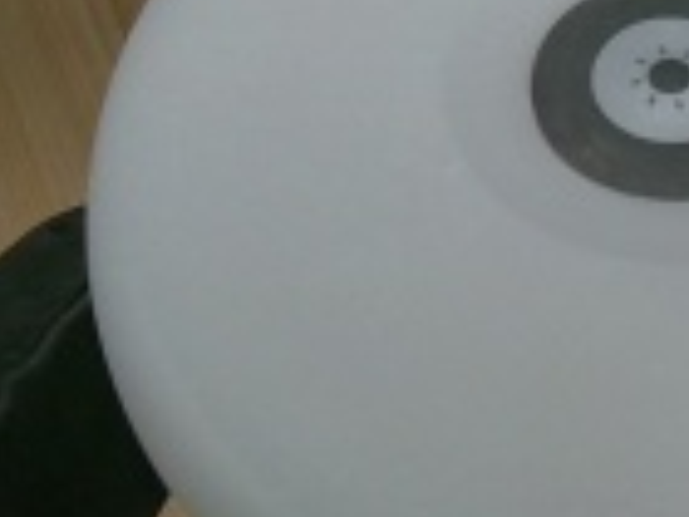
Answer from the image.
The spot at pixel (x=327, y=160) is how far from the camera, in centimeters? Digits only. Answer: 6.8
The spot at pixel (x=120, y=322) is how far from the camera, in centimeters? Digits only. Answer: 6.9
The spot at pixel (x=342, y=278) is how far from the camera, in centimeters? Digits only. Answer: 6.5
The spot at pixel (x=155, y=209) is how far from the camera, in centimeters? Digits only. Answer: 7.1
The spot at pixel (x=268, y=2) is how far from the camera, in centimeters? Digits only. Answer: 7.5
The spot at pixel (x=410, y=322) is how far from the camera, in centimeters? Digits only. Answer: 6.3
